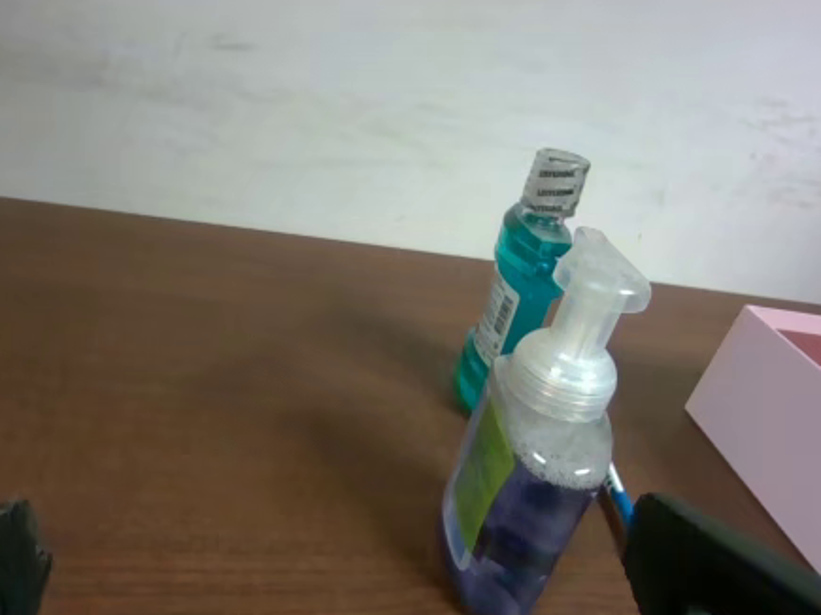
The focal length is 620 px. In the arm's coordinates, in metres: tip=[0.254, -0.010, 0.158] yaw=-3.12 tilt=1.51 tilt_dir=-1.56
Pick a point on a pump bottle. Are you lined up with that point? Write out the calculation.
Pump bottle: at (538, 451)
Spot straight below the gripper: below the picture
Offset right in the picture ≈ 0.093 m
Offset up in the picture ≈ 0.115 m
Picture right, in the arm's axes = (cos(yaw), sin(yaw)) = (cos(-3.12), sin(-3.12)) = (-1.000, -0.022)
Picture up, in the arm's axes = (-sin(yaw), cos(yaw)) = (0.022, -1.000)
Move = offset right × picture right + offset up × picture up = 0.093 × (-1.000, -0.022) + 0.115 × (0.022, -1.000) = (-0.090, -0.117) m
Goal = tip + move = (0.254, -0.010) + (-0.090, -0.117) = (0.164, -0.127) m
Distance to move = √((-0.090)² + (-0.117)²) = 0.148 m
Lined up (within 0.02 m)? 0.148 ≥ 0.02, so no
